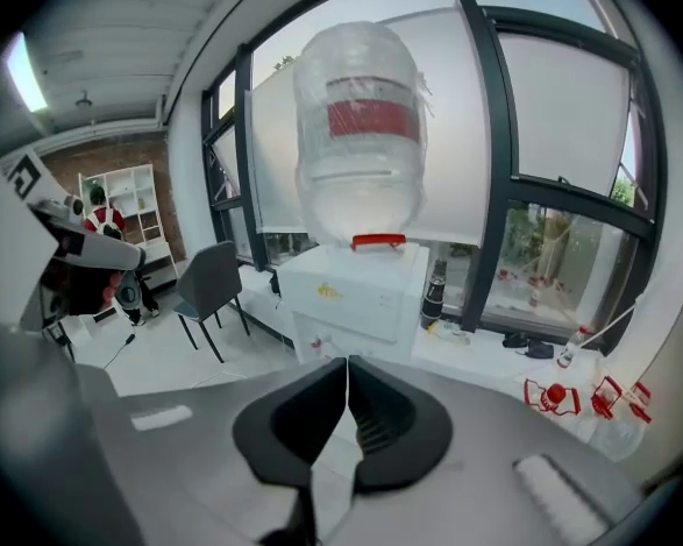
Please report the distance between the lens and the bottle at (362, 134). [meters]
approx. 0.220 meters
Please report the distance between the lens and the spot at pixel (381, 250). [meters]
approx. 0.353 meters
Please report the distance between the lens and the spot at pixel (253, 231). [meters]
approx. 1.460 meters
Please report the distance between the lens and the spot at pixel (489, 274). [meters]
approx. 0.617 meters
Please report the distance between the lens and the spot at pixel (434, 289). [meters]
approx. 0.705 meters
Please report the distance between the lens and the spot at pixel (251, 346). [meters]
approx. 1.213 meters
